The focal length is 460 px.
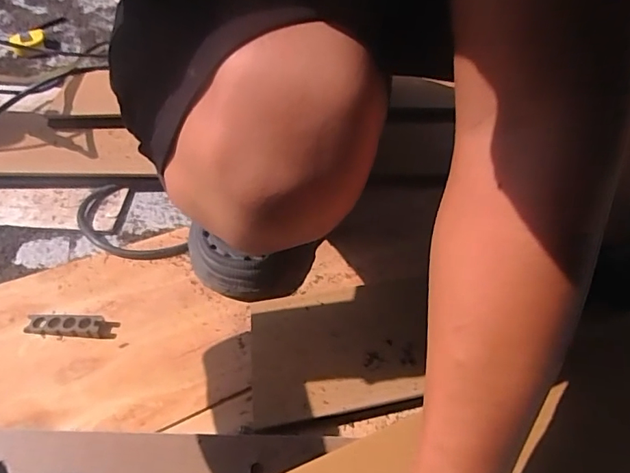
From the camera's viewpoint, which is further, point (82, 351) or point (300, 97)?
point (82, 351)

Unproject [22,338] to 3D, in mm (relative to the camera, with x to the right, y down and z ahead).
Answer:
(-339, 118, 538)

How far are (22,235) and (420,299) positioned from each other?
541 mm

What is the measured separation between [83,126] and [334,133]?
2.116 feet

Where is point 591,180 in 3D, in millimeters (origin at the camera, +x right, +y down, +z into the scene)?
(123, -25, 206)

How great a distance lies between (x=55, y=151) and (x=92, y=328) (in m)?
0.32

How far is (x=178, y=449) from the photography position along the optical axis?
0.46 metres

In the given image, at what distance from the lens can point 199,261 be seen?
0.60 m

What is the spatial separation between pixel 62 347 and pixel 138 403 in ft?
0.40

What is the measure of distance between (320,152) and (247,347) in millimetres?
371

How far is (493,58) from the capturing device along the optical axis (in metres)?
0.21

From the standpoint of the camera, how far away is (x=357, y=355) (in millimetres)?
522

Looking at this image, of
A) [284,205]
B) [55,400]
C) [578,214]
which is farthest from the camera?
[55,400]

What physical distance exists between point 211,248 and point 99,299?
0.15 meters

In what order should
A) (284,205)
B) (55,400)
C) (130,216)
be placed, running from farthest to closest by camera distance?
(130,216) > (55,400) > (284,205)

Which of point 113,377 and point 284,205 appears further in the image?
point 113,377

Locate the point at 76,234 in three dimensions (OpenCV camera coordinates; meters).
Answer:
(-0.333, -0.003, 0.648)

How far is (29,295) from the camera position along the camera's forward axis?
0.58 meters

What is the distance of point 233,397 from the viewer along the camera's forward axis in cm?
50.8

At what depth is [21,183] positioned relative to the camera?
0.69 meters

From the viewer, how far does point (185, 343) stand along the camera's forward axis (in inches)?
21.90

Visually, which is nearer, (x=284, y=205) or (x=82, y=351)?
(x=284, y=205)

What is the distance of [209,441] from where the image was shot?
46.1 cm
